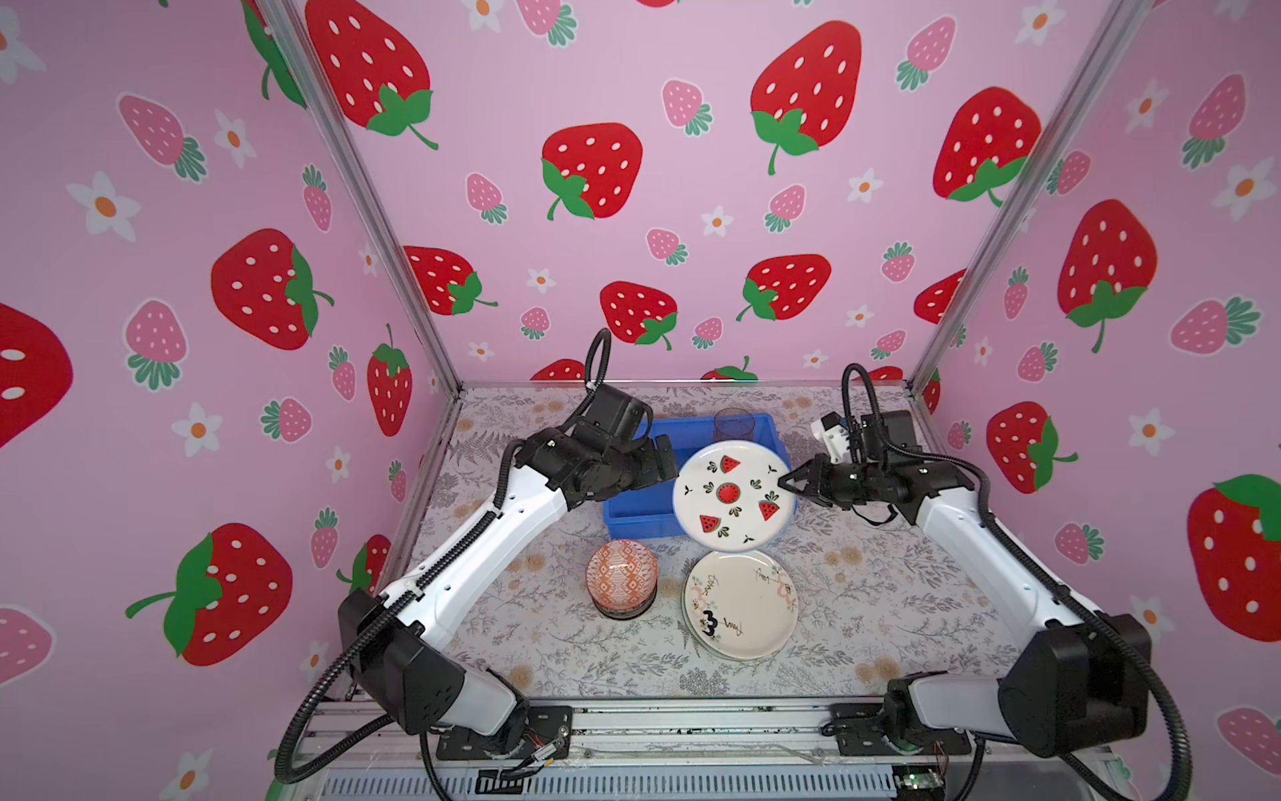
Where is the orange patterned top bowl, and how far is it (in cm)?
(622, 574), 84.7 cm
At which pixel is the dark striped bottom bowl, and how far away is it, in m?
(617, 613), 0.792 m
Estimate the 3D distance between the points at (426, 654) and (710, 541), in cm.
47.1
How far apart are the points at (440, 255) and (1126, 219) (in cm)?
116.7
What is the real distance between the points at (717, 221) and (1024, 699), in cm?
86.3
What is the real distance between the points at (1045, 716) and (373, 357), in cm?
110.3
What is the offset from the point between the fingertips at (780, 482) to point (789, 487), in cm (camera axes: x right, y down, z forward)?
0.7, 0.5, -2.8
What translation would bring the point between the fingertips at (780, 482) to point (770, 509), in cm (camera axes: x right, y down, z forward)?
-2.2, 4.2, -2.1
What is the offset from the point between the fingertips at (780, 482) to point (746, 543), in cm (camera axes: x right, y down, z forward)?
-6.6, 9.2, -4.4
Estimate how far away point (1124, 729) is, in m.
0.42
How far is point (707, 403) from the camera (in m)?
1.21
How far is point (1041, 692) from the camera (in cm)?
42.3
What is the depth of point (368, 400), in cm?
92.6
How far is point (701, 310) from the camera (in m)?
1.12
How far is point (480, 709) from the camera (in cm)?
58.6
